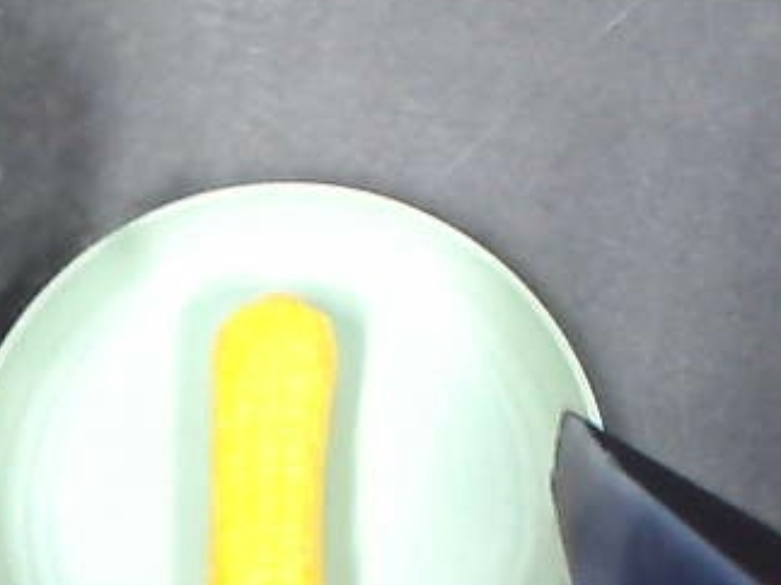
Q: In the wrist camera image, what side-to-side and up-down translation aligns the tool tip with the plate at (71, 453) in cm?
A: Left 6.2 cm, down 12.7 cm.
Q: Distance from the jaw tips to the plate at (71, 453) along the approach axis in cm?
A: About 19.5 cm.
